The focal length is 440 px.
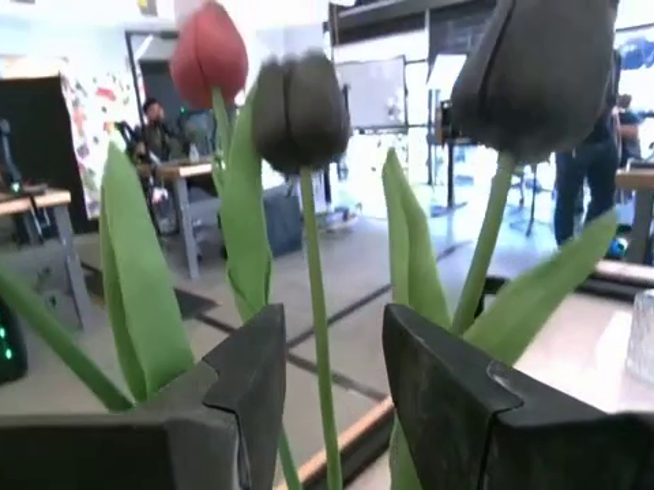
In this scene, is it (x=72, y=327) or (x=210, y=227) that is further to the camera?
(x=210, y=227)

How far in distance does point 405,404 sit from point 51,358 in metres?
2.721

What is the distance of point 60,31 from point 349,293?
304.8 cm

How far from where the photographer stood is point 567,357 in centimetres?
54.8

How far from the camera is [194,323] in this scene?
101.73 inches

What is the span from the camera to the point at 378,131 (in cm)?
513.5

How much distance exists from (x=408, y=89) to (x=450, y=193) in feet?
4.063

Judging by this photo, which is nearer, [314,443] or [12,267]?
[314,443]

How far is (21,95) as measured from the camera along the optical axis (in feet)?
10.682

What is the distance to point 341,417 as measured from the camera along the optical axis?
1705mm

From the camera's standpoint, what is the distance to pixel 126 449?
0.035 meters

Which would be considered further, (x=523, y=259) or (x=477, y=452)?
(x=523, y=259)

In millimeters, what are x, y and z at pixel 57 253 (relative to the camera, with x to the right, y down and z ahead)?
(-1552, 51, 2420)

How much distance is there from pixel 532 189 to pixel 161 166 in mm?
3504

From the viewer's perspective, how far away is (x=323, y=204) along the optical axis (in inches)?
176.49

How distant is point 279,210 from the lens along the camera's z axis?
11.869 ft

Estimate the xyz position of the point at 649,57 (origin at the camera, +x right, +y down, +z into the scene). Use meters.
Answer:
(2.257, -1.318, 3.272)
